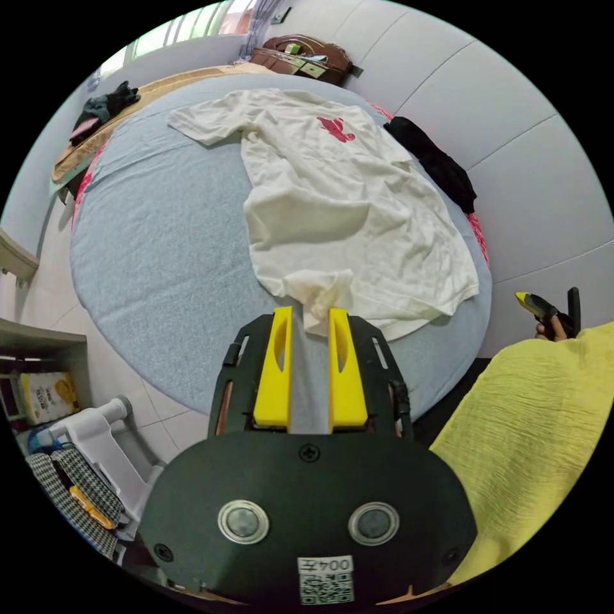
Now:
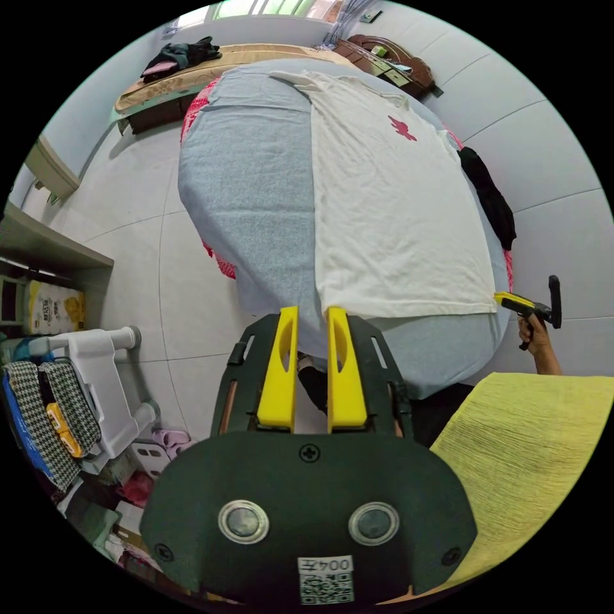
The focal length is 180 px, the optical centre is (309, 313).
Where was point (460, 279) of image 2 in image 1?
[420, 277]
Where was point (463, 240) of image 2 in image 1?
[414, 224]
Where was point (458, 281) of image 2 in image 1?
[418, 282]
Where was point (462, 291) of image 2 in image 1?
[425, 292]
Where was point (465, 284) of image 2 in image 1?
[429, 280]
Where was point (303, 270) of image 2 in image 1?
[189, 361]
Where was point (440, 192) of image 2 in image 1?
[370, 176]
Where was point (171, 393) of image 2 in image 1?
[175, 450]
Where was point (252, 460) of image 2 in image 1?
on the gripper
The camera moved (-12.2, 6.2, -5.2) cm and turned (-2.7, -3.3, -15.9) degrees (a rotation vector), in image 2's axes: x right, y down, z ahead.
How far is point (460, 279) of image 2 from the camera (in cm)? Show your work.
Same point in image 1: (420, 277)
Lens distortion: too large to triangulate
Estimated depth ~ 33.5 cm
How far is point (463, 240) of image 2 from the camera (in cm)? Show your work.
Same point in image 1: (414, 224)
Lens distortion: too large to triangulate
Estimated depth ~ 35.5 cm
